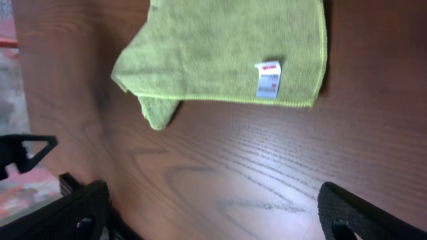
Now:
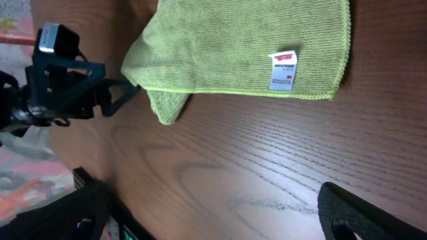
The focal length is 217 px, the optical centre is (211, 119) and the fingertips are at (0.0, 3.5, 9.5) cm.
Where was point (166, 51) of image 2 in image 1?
[157, 59]
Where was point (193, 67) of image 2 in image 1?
[184, 75]
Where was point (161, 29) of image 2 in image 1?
[152, 38]
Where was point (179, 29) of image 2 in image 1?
[169, 39]
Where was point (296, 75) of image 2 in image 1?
[280, 83]
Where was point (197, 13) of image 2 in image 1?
[187, 24]
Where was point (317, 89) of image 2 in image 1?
[299, 96]
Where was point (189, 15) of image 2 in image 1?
[179, 25]
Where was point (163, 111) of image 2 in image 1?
[154, 116]
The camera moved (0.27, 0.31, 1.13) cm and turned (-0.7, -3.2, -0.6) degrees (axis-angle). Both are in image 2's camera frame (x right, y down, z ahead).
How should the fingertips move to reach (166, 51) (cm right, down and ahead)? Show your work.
Match in image 1: (157, 59)
Lens distortion: small
Without the rotation = (157, 59) rotated by (0.7, 3.2, 0.6) degrees = (170, 56)
Shift in y = 56 - 51 = 5 px, too small to triangulate
Estimated depth: about 26.2 cm
Right of the camera = (x - centre x) * depth / focal length = (166 - 211) * 26.2 / 217 = -5.4 cm
Down from the camera = (y - centre y) * depth / focal length = (51 - 119) * 26.2 / 217 = -8.2 cm
From the fingertips = (right, down, depth) - fingertips = (-5.4, -8.2, 26.2) - (0.0, 3.5, 9.5) = (-5.4, -11.7, 16.7) cm
Between the fingers? no
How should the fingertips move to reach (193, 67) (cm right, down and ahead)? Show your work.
Match in image 1: (184, 75)
Lens distortion: small
Without the rotation = (184, 75) rotated by (0.7, 3.2, 0.6) degrees = (197, 72)
Shift in y = 72 - 67 = 5 px, too small to triangulate
Estimated depth: about 24.4 cm
Right of the camera = (x - centre x) * depth / focal length = (193 - 211) * 24.4 / 217 = -2.0 cm
Down from the camera = (y - centre y) * depth / focal length = (67 - 119) * 24.4 / 217 = -5.8 cm
From the fingertips = (right, down, depth) - fingertips = (-2.0, -5.8, 24.4) - (0.0, 3.5, 9.5) = (-2.0, -9.3, 14.9) cm
Between the fingers? no
